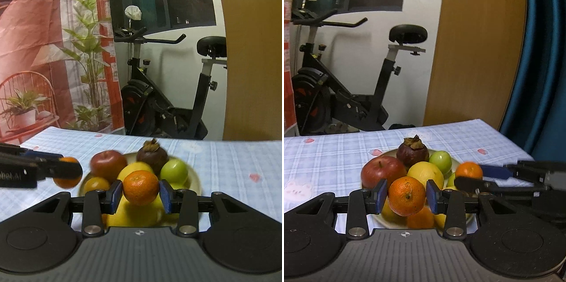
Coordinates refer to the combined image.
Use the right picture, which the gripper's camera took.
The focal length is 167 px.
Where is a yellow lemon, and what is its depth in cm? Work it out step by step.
Location: (425, 173)
Edge pixels: (413, 165), (443, 185)
Span in the image = sqrt((443 - 413)**2 + (185 - 165)**2) = 36 px
Actual span ~ 5.5 cm
Depth = focal length * actual span / span in the image = 167 * 5.5 / 36 = 25.5 cm
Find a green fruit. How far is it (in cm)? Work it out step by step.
Location: (440, 158)
Edge pixels: (433, 153), (450, 168)
Span in the image = sqrt((450 - 433)**2 + (168 - 153)**2) = 23 px
Actual span ~ 4.2 cm
Depth = focal length * actual span / span in the image = 167 * 4.2 / 23 = 30.5 cm
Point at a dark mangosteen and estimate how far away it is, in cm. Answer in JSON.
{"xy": [411, 151], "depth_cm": 28.2}
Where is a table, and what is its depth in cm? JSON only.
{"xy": [297, 166], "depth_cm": 28.9}
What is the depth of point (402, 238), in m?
0.057
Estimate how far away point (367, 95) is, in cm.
98.4
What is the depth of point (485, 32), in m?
0.418
